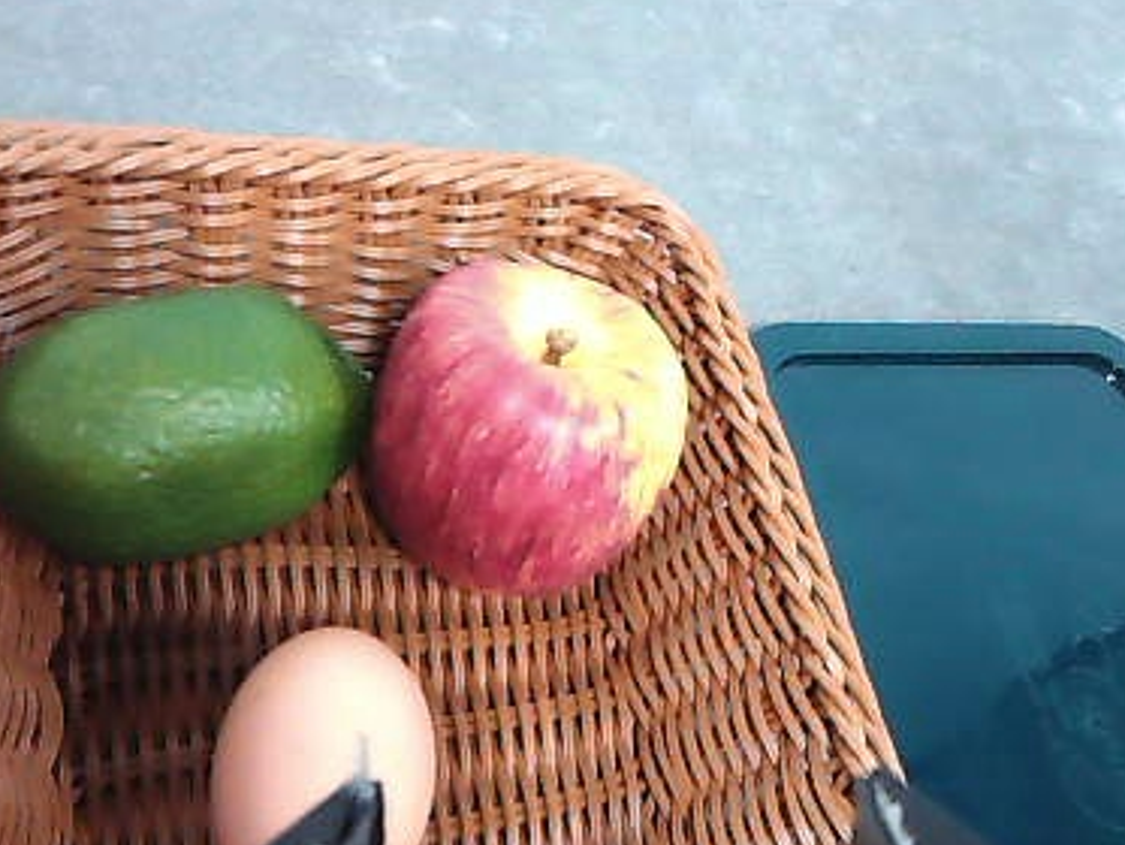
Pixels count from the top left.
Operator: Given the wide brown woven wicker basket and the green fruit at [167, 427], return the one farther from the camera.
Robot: The wide brown woven wicker basket
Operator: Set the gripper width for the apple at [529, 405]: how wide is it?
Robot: 0.068 metres
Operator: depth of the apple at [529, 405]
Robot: 0.287 metres
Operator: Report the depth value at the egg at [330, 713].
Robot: 0.271 metres
